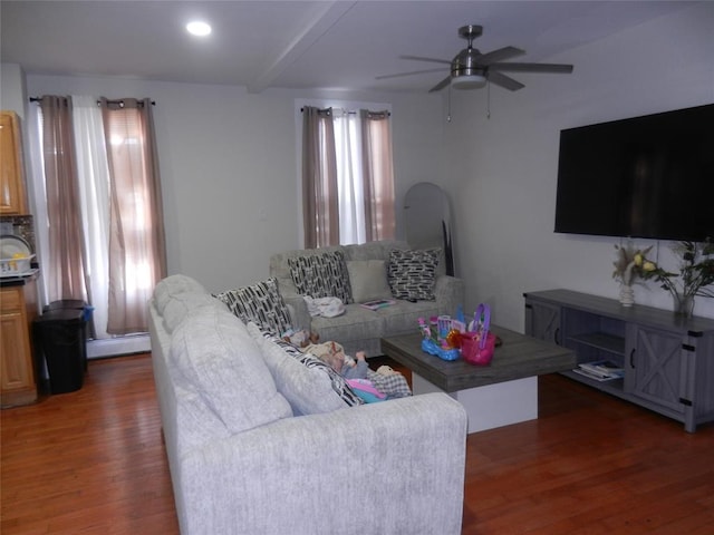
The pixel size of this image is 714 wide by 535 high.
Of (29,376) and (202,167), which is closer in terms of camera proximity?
(29,376)

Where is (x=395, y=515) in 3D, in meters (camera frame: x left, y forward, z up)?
(-0.12, 1.61, -0.78)

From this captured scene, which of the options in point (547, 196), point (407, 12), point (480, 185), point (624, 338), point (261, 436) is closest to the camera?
point (261, 436)

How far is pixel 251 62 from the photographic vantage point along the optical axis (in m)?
4.11

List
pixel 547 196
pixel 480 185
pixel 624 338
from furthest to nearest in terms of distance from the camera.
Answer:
pixel 480 185, pixel 547 196, pixel 624 338

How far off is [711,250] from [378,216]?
324 centimetres

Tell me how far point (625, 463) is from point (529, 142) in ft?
9.48

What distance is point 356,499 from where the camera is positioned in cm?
156

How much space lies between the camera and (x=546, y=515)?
87.9 inches

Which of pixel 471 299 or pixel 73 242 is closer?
pixel 73 242

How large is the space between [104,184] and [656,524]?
184 inches

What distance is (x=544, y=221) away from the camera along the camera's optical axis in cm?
447

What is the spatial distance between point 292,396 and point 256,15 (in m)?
2.40

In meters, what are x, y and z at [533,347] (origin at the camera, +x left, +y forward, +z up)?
(-1.08, 3.10, -0.49)

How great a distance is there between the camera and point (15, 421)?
133 inches

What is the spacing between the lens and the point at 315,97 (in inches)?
208

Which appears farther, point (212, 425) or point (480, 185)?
point (480, 185)

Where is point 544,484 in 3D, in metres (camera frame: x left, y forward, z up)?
(-0.92, 2.48, -1.06)

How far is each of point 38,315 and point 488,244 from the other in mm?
4102

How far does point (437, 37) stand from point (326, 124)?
187 centimetres

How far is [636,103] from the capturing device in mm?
3605

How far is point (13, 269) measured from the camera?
3785 millimetres

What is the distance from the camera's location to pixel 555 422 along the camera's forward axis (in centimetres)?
314
